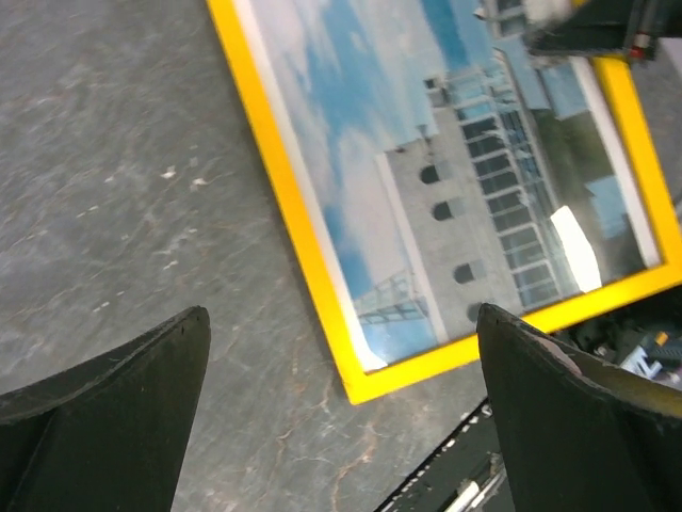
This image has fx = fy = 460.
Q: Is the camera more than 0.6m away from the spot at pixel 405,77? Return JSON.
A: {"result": false}
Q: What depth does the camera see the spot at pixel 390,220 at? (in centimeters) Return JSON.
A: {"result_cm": 41.8}
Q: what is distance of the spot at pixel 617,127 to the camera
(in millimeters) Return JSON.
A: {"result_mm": 417}
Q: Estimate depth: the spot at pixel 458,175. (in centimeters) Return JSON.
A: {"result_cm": 42.7}
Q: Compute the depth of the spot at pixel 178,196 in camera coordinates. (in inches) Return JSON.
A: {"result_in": 15.4}
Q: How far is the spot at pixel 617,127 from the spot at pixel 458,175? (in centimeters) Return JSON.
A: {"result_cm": 15.2}
